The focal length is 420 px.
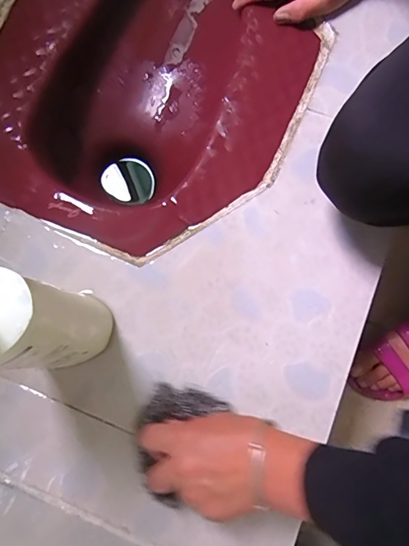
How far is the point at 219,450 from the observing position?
0.350 metres

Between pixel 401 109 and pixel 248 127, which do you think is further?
pixel 248 127

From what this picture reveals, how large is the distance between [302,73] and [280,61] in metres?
0.031

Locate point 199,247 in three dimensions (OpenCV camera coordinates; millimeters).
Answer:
(-6, -29, 456)

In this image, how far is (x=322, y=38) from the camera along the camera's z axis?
1.650 feet

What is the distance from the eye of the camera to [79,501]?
16.07 inches

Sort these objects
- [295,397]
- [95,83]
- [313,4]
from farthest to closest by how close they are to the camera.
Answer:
[95,83] > [313,4] > [295,397]

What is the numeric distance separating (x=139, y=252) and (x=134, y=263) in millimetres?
14

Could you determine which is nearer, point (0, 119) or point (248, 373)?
point (248, 373)

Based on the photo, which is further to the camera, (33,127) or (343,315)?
(33,127)

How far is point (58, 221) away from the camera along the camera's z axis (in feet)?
1.516

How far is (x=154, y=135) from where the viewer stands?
601 millimetres

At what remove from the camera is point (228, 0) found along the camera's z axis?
535 millimetres

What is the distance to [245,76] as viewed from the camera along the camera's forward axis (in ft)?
1.632

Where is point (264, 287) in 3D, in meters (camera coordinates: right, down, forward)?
(0.063, 0.015, 0.447)

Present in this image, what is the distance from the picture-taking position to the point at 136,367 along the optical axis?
431 mm

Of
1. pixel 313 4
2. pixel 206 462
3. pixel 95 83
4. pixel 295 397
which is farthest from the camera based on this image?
pixel 95 83

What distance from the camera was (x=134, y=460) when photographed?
40.3cm

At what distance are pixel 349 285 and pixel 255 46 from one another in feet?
1.010

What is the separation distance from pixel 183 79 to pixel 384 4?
10.50 inches

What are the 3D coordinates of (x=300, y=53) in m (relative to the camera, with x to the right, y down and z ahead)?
(0.116, -0.267, 0.499)

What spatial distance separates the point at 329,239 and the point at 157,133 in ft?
0.983

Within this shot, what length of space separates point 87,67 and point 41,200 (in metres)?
0.213
